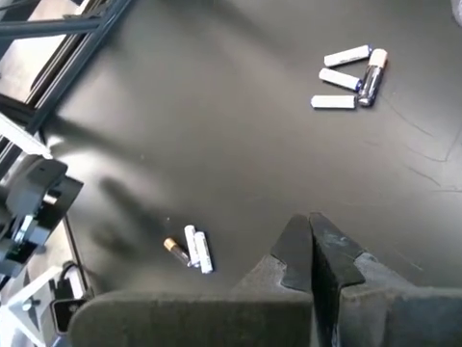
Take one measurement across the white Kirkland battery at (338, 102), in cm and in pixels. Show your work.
Real size ~ 4.2 cm
Opposite edges: (311, 102), (354, 102)
Size in the image = 354 - 311 = 43 px
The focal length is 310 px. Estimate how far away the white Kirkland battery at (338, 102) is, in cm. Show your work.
Distance = focal length * real size / size in the image = 310 * 4.2 / 43 = 30.3 cm
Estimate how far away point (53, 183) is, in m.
0.321
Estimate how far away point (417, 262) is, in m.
0.229
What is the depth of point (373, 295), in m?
0.055
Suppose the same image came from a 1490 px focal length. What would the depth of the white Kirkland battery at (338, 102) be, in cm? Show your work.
Distance = focal length * real size / size in the image = 1490 * 4.2 / 43 = 145.5 cm
